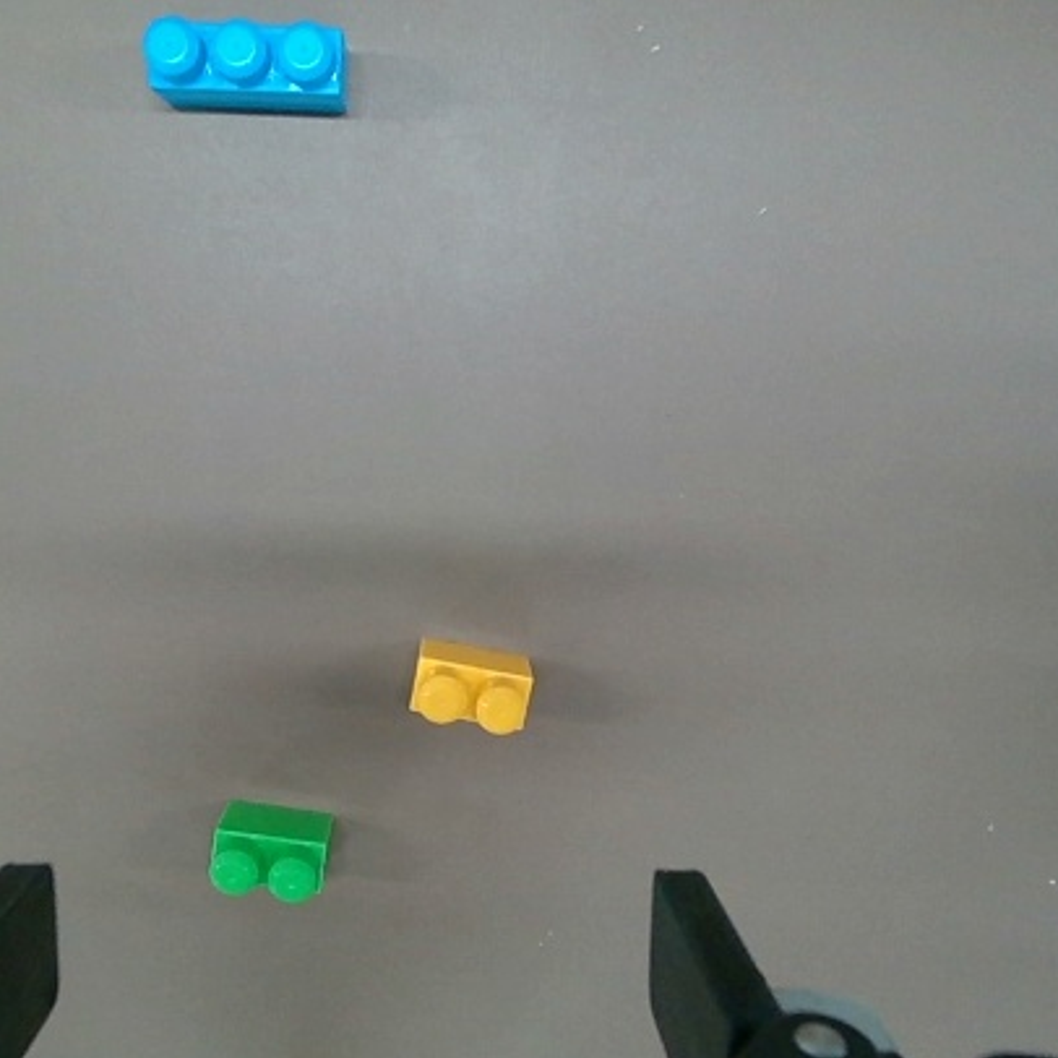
The yellow block at column 472, row 686 is the target; the vertical direction the blue three-stud brick at column 248, row 61 needs to travel in the image is down.
Measured against the yellow block at column 472, row 686, the blue three-stud brick at column 248, row 61 falls to the left in the image.
The yellow block at column 472, row 686, as compared with the green two-stud brick at column 274, row 850, is found further to the right in the image.
Along the image's vertical axis, the yellow block at column 472, row 686 is displaced from the green two-stud brick at column 274, row 850 in this direction: up.
